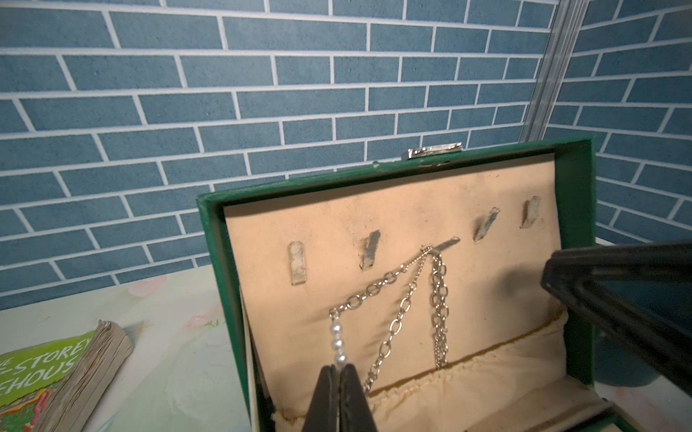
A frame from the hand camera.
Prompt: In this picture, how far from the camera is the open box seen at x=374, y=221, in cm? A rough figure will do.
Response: Estimated at 14cm.

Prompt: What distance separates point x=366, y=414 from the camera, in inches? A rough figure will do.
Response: Estimated at 3in.

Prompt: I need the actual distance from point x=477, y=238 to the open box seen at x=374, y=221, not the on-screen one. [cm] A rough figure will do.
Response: About 7cm apart.

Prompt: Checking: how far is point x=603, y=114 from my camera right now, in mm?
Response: Depth: 464mm.

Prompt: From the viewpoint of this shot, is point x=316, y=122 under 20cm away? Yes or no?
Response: no

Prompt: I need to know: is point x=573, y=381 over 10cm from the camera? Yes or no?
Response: yes

